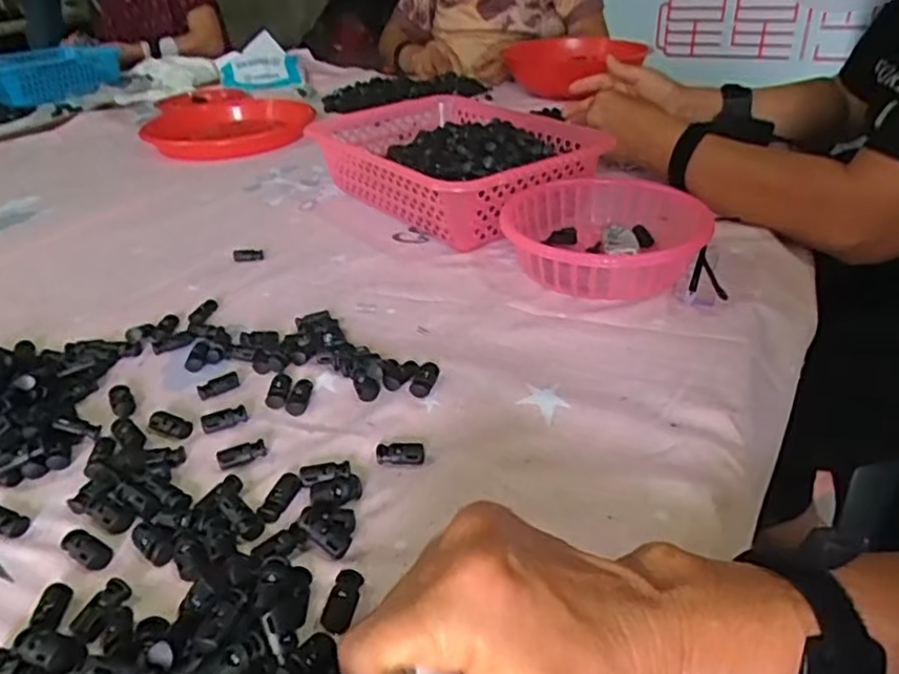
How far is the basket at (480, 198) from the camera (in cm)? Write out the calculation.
Endpoints: (305, 132), (610, 148)
Actual span ≈ 33.2 cm
Apparent span = √((610 − 305)² + (148 − 132)²) = 305 px
Focal length ≈ 670 px
Depth = focal length × actual span ÷ apparent span = 670 × 33.2 ÷ 305 = 72.9 cm
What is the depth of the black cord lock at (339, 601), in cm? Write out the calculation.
Endpoints: (353, 569), (331, 634)
Actual span ≈ 3.1 cm
Apparent span = √((353 − 331)² + (634 − 569)²) = 69 px
Depth = focal length × actual span ÷ apparent span = 670 × 3.1 ÷ 69 = 30.1 cm
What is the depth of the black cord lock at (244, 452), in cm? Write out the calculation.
Endpoints: (217, 462), (266, 447)
Actual span ≈ 3.0 cm
Apparent span = √((266 − 217)² + (462 − 447)²) = 51 px
Depth = focal length × actual span ÷ apparent span = 670 × 3.0 ÷ 51 = 39.4 cm
